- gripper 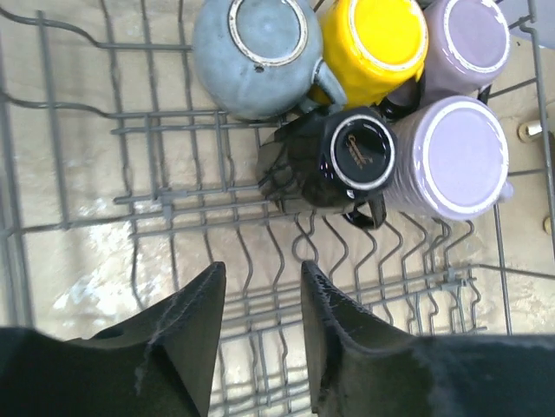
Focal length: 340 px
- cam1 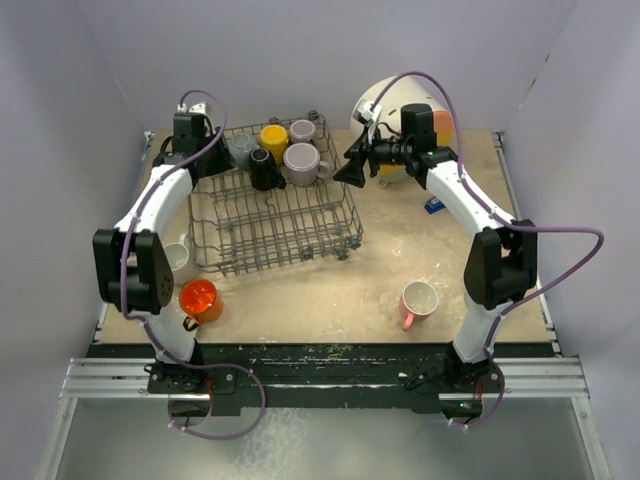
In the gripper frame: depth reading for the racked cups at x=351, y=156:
8.4 in
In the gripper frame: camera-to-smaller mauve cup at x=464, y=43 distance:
10.8 in
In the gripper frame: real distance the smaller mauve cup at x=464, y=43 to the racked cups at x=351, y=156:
6.3 in
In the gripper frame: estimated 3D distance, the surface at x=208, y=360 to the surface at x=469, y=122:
10.8 in
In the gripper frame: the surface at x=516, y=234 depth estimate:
16.4 in
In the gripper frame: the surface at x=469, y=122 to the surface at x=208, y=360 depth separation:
6.6 in
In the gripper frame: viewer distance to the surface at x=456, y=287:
14.8 in
